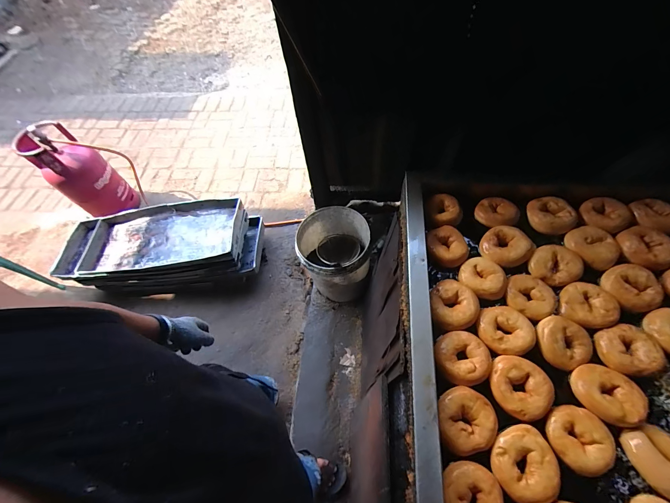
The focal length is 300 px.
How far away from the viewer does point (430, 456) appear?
1.570ft

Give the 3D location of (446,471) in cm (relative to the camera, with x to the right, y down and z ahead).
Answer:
(18.9, 37.4, 51.4)

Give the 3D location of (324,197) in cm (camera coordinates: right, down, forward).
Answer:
(-5.1, -26.1, 146.6)

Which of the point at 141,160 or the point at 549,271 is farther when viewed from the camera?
the point at 141,160

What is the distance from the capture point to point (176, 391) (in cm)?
21.0

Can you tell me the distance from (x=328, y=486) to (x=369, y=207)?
1.378 metres

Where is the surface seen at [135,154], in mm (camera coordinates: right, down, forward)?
(-1577, -767, 2389)

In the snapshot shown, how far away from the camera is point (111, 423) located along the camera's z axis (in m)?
0.165

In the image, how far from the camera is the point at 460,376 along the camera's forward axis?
1.882 ft

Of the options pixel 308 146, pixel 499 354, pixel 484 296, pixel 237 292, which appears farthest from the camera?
pixel 237 292

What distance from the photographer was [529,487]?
486 mm

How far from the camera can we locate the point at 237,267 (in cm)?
152.1

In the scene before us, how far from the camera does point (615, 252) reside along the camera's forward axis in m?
0.682

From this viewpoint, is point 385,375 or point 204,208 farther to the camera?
point 204,208

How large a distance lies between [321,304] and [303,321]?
126 millimetres

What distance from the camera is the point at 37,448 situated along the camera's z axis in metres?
0.140

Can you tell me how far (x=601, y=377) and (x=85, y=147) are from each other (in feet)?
7.745

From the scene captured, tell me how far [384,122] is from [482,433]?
95.1 centimetres

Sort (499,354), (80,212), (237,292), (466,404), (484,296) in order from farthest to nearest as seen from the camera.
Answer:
(80,212) > (237,292) > (484,296) > (499,354) > (466,404)

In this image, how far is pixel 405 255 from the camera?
0.707 m

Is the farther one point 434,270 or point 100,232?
point 100,232

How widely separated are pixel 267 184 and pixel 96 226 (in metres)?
1.018

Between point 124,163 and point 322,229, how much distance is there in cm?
183.3
